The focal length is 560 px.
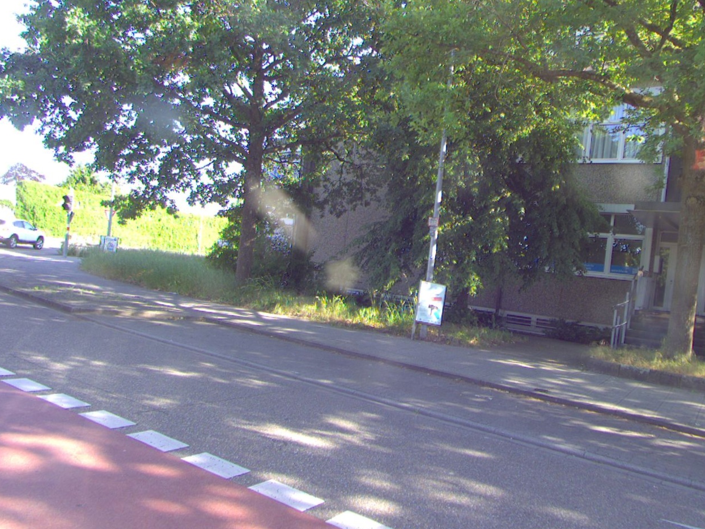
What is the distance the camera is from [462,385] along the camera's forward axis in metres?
8.29

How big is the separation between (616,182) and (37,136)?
56.1 feet

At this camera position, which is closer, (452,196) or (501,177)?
(452,196)

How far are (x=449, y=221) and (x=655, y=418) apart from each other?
24.5 ft

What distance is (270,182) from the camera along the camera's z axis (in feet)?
72.9

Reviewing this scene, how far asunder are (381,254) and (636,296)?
298 inches

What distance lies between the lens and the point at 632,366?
9.70 meters

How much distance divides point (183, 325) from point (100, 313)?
69.2 inches

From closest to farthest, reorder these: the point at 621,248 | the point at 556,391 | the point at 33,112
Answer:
the point at 556,391 < the point at 33,112 < the point at 621,248

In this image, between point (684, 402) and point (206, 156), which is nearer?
point (684, 402)

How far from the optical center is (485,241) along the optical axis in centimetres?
1365

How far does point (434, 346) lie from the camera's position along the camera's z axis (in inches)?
449

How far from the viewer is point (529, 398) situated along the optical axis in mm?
7876

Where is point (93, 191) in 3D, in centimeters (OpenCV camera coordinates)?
(-3169, -854, 7289)

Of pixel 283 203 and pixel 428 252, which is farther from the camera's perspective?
pixel 283 203

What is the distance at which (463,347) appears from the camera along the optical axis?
38.2ft

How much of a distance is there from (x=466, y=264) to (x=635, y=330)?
5.58 m

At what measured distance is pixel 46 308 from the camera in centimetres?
1230

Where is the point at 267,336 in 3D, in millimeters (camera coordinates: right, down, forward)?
(-1618, 1360, 11068)

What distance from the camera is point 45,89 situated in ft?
44.4

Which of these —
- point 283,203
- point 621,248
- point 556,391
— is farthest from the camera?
point 283,203

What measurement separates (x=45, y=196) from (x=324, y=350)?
65.0 meters

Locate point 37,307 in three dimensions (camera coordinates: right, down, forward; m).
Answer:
(-6.45, 0.87, 12.22)
